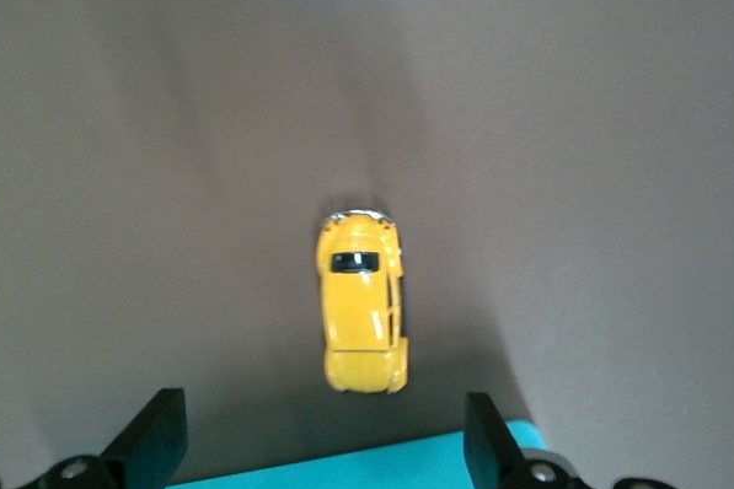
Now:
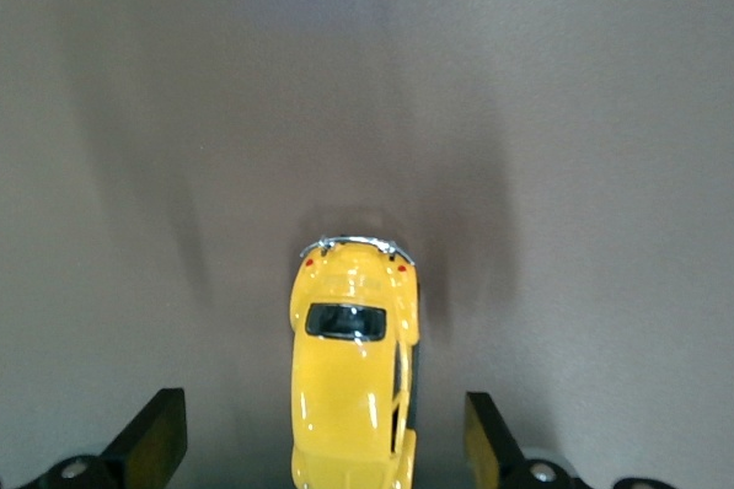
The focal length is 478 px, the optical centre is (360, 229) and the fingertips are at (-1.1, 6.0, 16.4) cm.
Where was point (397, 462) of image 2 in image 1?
[396, 355]
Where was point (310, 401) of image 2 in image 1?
[335, 314]
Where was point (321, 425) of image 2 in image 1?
[343, 330]
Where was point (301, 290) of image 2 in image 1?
[323, 247]
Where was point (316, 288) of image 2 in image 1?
[333, 244]
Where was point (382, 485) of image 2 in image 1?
[387, 371]
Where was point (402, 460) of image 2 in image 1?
[399, 355]
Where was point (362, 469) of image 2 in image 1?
[371, 361]
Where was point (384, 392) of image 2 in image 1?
[381, 304]
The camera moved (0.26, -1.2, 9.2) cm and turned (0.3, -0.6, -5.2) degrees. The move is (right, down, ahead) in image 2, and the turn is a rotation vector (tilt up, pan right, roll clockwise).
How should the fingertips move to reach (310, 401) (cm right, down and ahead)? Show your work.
In image 1: (335, 314)
Lens distortion: small
Corrected for the turn = (335, 314) rotated by (-0.3, 0.6, 5.2) degrees = (332, 314)
Shift in y = 314 − 401 = -87 px
Pixels from centre = 314 − 229 = 85 px
Depth = (focal length × move down − pixels from centre × move ahead) / shift = (478 × (-1.2) − 85 × 9.2) / (-87) = (-573.6 − 782) / (-87) = -1355.6 / (-87) = 15.6 cm
Right of the camera = (x − centre x) × depth / focal length = (310 − 360) × 15.6 / 478 = -1.6 cm
Down from the camera = (y − centre y) × depth / focal length = (401 − 229) × 15.6 / 478 = 5.6 cm
From the fingertips = (right, down, depth) − fingertips = (-1.6, 5.6, 15.6) − (-1.1, 6.0, 16.4) = (-0.5, -0.4, -0.8) cm
Between the fingers? yes
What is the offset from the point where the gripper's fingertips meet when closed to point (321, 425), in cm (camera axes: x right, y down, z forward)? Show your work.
In image 1: (343, 330)
Lens distortion: small
Corrected for the turn = (343, 330) rotated by (-0.3, 0.6, 5.2) degrees = (339, 331)
Shift in y = 331 − 425 = -94 px
Pixels from centre = 331 − 229 = 102 px
Depth = (focal length × move down − pixels from centre × move ahead) / shift = (478 × (-1.2) − 102 × 9.2) / (-94) = (-573.6 − 938.4) / (-94) = -1512 / (-94) = 16.1 cm
Right of the camera = (x − centre x) × depth / focal length = (321 − 360) × 16.1 / 478 = -1.3 cm
Down from the camera = (y − centre y) × depth / focal length = (425 − 229) × 16.1 / 478 = 6.6 cm
From the fingertips = (right, down, depth) − fingertips = (-1.3, 6.6, 16.1) − (-1.1, 6.0, 16.4) = (-0.2, 0.6, -0.3) cm
Between the fingers? yes
